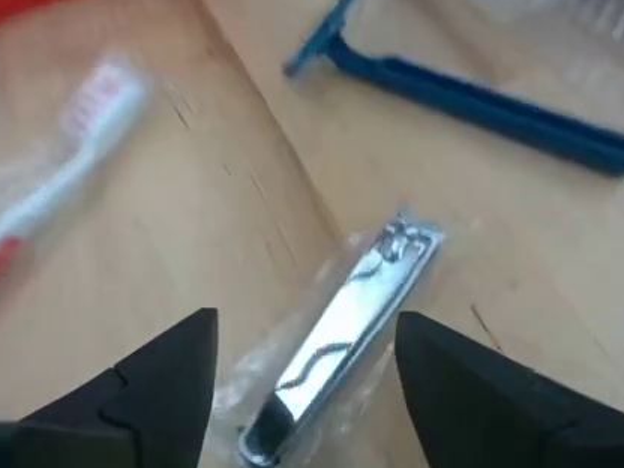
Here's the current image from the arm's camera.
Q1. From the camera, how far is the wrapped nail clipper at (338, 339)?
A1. 129 millimetres

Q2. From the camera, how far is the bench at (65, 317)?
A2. 144 millimetres

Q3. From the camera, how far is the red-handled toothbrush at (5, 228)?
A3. 152 millimetres

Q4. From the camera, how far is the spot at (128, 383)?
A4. 67 millimetres

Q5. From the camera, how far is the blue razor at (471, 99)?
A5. 161 millimetres

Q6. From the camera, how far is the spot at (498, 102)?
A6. 161 millimetres

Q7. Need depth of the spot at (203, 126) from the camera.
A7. 178 millimetres

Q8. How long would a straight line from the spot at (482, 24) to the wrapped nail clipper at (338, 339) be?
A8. 136 millimetres

